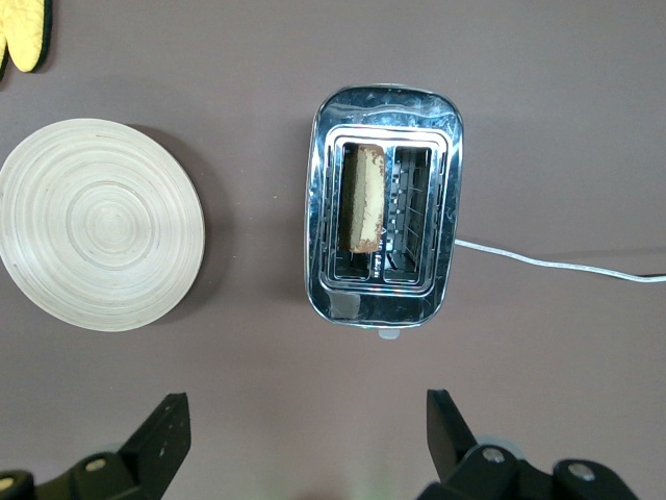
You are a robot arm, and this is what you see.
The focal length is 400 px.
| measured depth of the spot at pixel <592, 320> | 61.2 cm. |
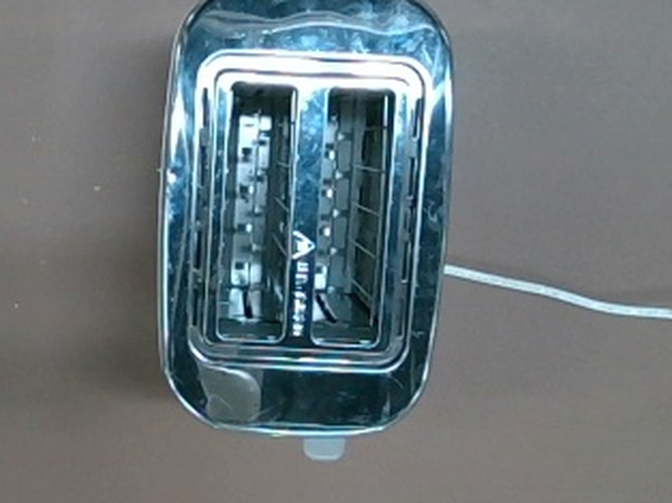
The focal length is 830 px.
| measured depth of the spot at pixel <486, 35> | 63.1 cm. |
